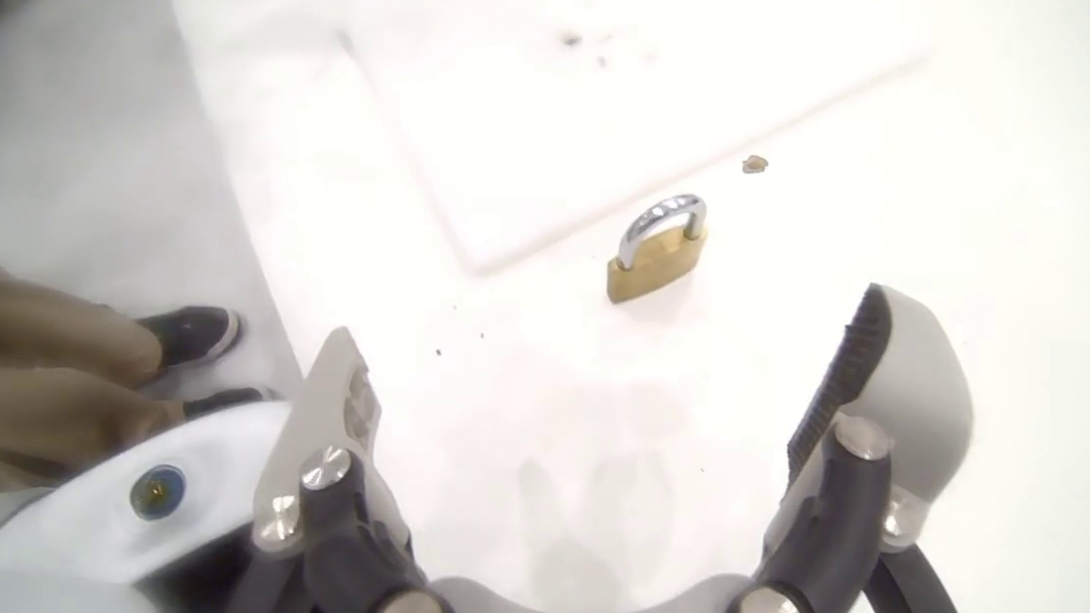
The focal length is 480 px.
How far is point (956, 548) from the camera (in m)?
0.190
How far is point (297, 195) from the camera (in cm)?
23.8
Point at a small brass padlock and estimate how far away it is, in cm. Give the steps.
Position in the image: (658, 260)
Edges: (606, 281), (705, 215)
Apparent size = sqrt((705 - 606)^2 + (281 - 215)^2) = 119 px
Actual size: about 5.1 cm
Distance = focal length * actual size / apparent size = 480 * 5.1 / 119 = 20.6 cm
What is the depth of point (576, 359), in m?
0.215
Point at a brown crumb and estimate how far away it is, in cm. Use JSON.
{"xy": [753, 165], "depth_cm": 25.0}
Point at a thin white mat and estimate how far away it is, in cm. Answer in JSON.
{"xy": [621, 19], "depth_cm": 28.4}
